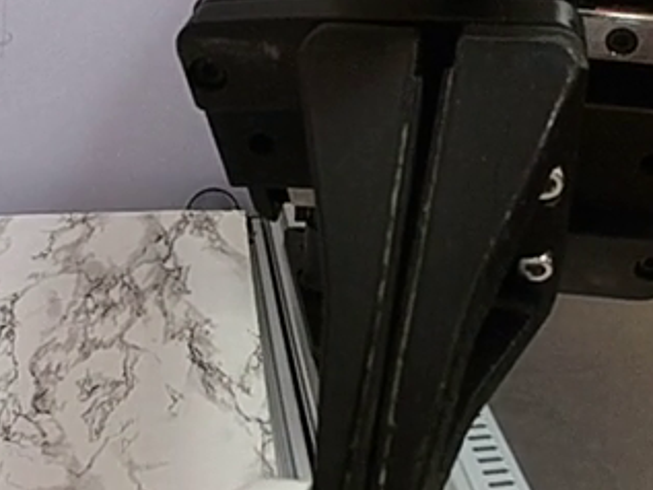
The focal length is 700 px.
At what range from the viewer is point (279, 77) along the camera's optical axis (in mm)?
123

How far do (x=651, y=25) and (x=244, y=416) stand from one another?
0.398 meters

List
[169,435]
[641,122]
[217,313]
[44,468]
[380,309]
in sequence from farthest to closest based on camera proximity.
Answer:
[217,313] → [169,435] → [44,468] → [641,122] → [380,309]

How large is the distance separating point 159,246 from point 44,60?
9.29 inches

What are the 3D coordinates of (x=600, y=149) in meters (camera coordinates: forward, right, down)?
(0.126, 0.052, -0.019)

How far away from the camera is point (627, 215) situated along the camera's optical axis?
0.436 ft

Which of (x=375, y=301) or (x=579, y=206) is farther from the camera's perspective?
(x=579, y=206)

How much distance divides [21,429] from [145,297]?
17.6 cm

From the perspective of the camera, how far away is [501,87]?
98mm

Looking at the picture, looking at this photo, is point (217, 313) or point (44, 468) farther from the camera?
point (217, 313)

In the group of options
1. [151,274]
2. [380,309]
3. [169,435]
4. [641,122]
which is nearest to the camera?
[380,309]

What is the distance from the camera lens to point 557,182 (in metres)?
0.108

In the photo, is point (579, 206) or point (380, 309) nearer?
point (380, 309)

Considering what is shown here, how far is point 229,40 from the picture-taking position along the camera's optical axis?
11.9 centimetres

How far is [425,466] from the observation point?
8.3 centimetres

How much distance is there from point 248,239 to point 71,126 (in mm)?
234

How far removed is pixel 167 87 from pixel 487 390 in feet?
2.123

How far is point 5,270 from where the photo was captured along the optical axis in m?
0.595

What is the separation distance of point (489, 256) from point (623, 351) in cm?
53.3

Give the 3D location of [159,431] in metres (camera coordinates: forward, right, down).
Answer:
(0.440, -0.111, 0.121)

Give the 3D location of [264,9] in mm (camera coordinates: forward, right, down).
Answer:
(119, -11, -42)

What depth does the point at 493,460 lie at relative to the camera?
43.8 centimetres

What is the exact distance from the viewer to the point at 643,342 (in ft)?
1.884
